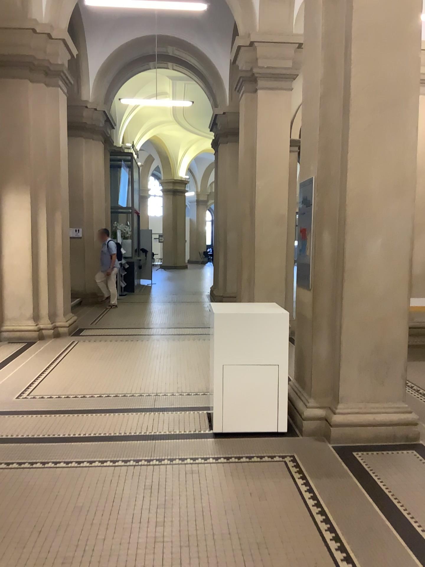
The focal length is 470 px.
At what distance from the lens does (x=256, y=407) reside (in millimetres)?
3766

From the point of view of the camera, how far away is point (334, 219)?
12.0 feet

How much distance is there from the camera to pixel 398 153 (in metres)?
3.58

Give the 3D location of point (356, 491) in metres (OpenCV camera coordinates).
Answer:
(0.90, 1.33, 2.93)

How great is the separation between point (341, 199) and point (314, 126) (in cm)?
64

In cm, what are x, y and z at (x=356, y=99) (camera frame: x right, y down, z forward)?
(109, -133, 355)

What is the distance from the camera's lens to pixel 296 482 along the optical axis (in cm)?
304

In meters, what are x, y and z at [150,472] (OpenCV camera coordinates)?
(-0.41, 1.31, 3.17)

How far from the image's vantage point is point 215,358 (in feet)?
12.3

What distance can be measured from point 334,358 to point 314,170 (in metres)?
1.51

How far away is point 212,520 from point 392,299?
2111mm

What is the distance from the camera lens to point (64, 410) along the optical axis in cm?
425

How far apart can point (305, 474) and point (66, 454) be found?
1.70 metres

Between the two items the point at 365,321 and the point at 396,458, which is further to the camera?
the point at 365,321

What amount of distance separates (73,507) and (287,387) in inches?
80.2

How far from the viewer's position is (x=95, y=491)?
291 cm

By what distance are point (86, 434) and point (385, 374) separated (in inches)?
95.5

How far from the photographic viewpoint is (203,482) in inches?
119

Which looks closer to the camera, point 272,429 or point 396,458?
point 396,458

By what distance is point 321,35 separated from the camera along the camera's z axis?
3.67 m
